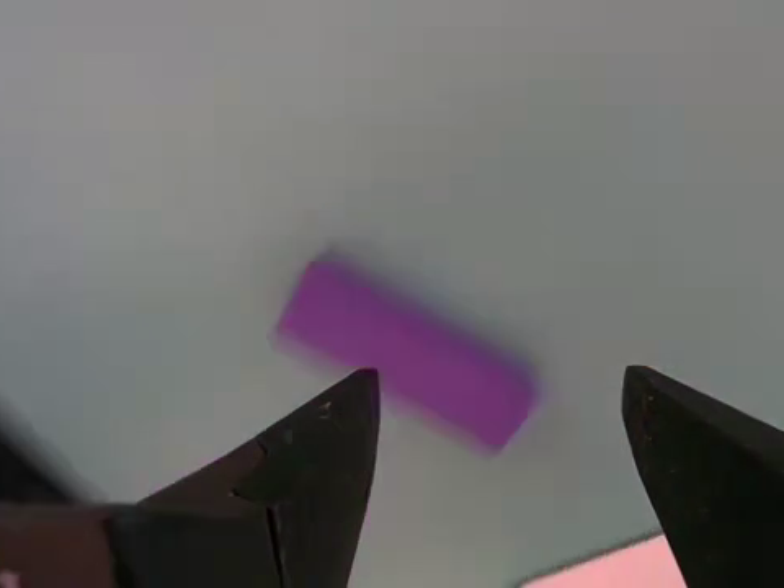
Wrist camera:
What does the purple bar at (356, 324) measure lengthwise?
1: 0.07 metres
2: 0.04 metres
3: 0.15 metres
1
